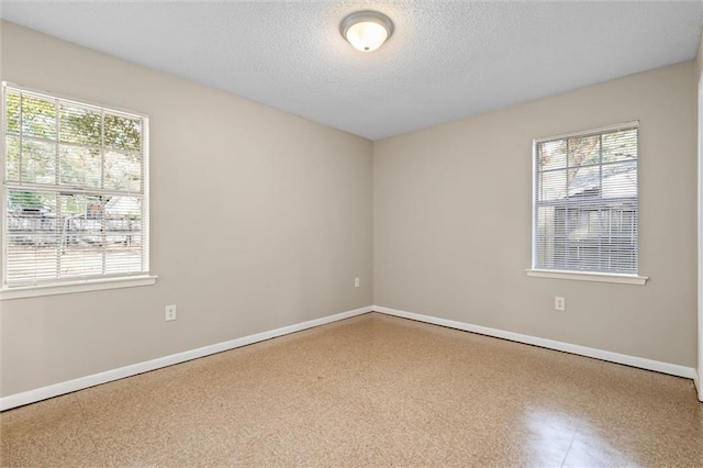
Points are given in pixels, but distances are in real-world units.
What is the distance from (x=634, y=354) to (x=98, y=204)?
4350mm

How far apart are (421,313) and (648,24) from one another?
330cm

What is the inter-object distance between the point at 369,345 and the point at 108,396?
210 centimetres

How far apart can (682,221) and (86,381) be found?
452 cm

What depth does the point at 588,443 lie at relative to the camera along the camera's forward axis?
5.99 ft

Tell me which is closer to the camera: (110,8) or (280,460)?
(280,460)

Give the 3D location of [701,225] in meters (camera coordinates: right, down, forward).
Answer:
(2.28, -0.05, 2.29)

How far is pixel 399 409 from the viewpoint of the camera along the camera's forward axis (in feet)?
7.12

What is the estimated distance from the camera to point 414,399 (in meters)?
2.30

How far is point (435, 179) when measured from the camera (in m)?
4.20

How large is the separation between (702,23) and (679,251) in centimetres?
155

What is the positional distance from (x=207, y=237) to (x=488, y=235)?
2826mm

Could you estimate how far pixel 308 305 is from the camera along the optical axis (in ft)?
13.2

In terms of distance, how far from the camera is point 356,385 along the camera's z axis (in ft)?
8.29

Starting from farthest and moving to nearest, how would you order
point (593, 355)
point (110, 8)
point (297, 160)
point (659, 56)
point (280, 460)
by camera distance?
point (297, 160)
point (593, 355)
point (659, 56)
point (110, 8)
point (280, 460)

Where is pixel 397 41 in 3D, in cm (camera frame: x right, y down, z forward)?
(31, -131, 238)

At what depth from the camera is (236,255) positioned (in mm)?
3361

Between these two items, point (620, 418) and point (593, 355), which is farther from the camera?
point (593, 355)

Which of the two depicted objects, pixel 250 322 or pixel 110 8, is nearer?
pixel 110 8

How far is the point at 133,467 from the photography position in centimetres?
164

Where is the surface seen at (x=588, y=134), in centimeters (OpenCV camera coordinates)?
(210, -88, 310)

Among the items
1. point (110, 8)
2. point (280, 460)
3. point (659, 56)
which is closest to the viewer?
point (280, 460)

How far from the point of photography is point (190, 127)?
3033 millimetres
